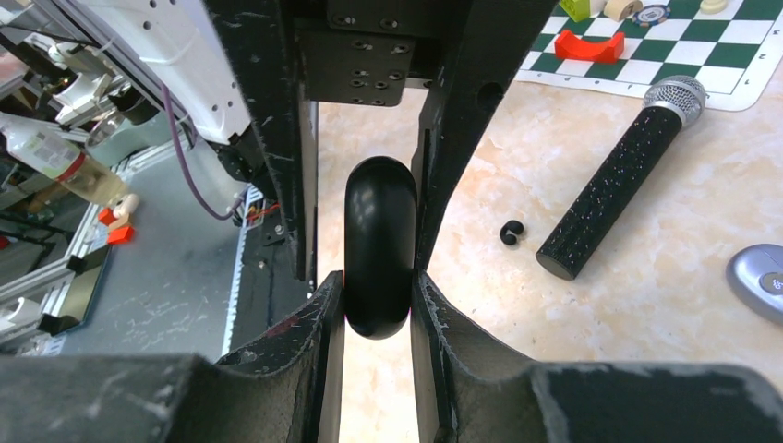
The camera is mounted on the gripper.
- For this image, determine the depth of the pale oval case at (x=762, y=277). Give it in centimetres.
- It's about 28.1 cm away.
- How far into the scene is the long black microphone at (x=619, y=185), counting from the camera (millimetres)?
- It's about 355 mm away.
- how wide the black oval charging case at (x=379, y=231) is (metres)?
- roughly 0.023 m
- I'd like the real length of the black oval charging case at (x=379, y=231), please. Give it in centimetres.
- Probably 6.1 cm.
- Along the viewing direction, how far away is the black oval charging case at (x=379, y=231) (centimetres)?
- Its depth is about 12.4 cm.
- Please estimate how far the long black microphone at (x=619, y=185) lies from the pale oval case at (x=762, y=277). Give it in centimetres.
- I get 12.0 cm.
